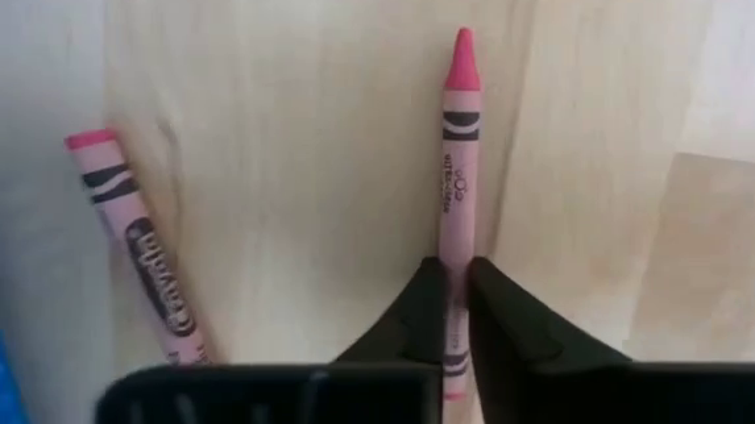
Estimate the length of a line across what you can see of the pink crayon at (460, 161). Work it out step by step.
Real size ≈ 9.4 cm
Endpoints: (453, 398), (464, 28)
Size in the image = √((464 - 453)² + (398 - 28)²) = 370 px
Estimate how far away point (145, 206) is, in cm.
9.2
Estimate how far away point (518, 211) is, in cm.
11.0
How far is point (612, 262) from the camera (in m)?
0.118
